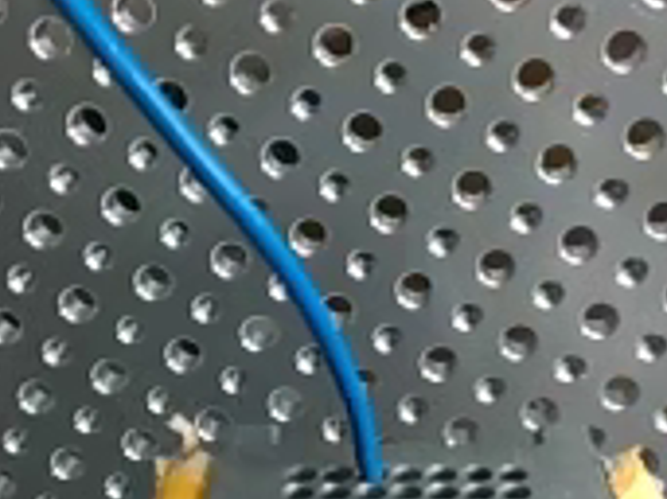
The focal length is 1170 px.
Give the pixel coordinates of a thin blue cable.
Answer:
(185,134)

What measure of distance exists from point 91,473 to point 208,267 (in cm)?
6.7

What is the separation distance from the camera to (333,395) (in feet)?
0.954

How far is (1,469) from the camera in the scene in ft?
1.003

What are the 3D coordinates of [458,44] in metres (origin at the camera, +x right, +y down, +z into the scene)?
(0.027, -0.045, 0.261)

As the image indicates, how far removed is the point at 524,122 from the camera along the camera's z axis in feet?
0.868

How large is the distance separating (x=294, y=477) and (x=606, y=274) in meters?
0.168

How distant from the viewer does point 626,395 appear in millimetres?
286

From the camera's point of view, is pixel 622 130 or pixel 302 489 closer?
pixel 302 489

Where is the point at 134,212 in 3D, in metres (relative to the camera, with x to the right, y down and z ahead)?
(-0.047, -0.009, 0.283)

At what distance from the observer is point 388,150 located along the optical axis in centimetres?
26.9

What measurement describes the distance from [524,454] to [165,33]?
0.170 metres

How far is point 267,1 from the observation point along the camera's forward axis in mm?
261

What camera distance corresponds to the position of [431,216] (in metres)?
0.273

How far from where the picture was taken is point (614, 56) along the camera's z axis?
0.262 metres

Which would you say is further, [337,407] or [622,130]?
[337,407]

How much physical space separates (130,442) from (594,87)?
145 mm

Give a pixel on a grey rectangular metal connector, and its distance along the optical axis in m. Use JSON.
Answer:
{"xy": [407, 497], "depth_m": 0.116}
